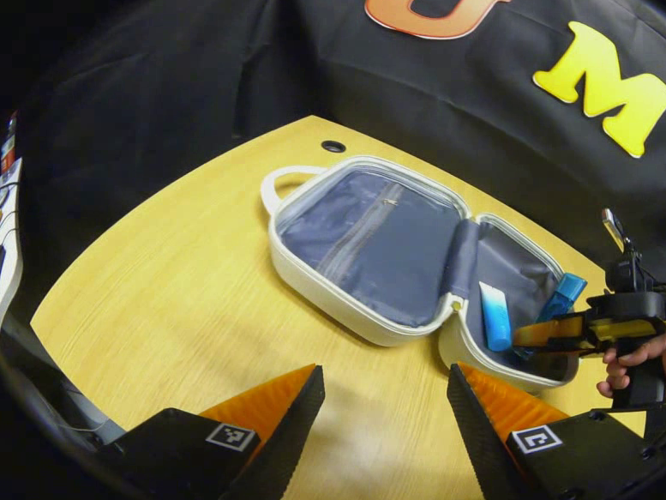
Along the camera's viewing axis, point (204,105) is 52.1 centimeters out.
The camera sees the white suitcase seen at (327,287) at a depth of 23.5 centimeters.
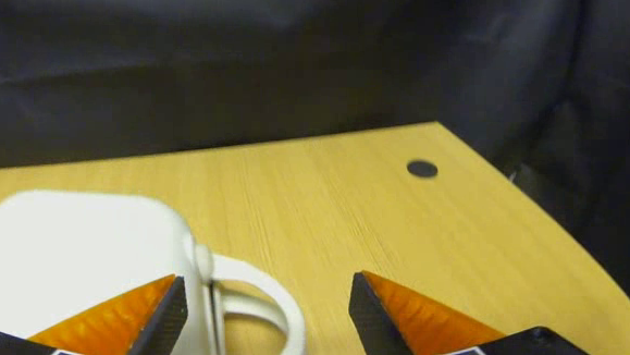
Along the camera's viewing axis, point (499,279) is 36.6 centimeters out.
The camera sees point (205,121) at a depth of 52.5 centimeters.
